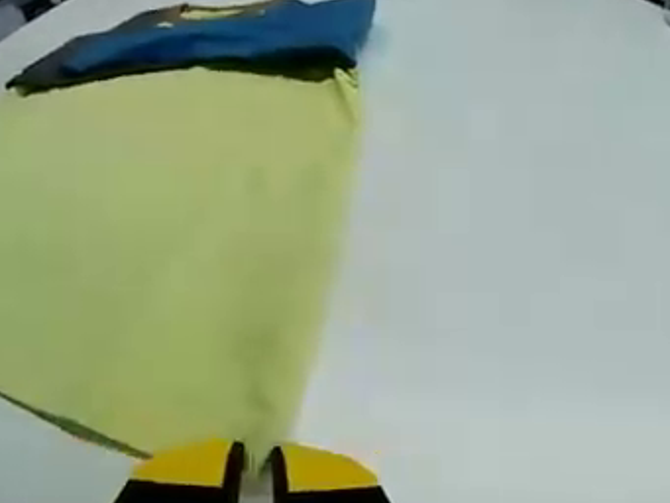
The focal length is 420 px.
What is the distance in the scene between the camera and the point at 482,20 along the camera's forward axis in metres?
0.39

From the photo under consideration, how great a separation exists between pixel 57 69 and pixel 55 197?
0.21 meters

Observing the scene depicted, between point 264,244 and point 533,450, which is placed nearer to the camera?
point 533,450

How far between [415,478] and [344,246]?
0.10 meters

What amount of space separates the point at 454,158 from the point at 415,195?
0.138 ft

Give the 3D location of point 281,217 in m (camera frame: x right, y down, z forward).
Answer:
(-0.024, -0.016, 0.187)

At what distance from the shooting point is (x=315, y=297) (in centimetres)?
16.2

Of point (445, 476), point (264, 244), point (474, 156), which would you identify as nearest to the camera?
point (445, 476)

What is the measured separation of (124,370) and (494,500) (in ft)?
0.46

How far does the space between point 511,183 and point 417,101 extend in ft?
0.30

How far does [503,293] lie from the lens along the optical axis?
0.538ft

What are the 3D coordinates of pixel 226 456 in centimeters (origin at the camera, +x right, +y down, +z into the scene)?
(-2.5, 5.3, 9.4)

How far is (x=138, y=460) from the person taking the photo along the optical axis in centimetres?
11.7

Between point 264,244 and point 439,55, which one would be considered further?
point 439,55

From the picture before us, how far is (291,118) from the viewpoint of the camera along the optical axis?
0.24 m

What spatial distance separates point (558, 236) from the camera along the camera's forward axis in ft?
0.61

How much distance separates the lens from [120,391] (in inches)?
5.18

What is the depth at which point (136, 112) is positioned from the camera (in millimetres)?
256

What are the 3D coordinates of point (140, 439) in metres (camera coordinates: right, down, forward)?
(-0.064, 0.065, 0.121)

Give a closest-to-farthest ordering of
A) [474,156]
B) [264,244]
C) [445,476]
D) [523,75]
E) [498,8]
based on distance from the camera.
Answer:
[445,476] → [264,244] → [474,156] → [523,75] → [498,8]

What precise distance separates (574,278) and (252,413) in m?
0.15

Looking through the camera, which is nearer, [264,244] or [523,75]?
[264,244]

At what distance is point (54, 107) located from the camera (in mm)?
278
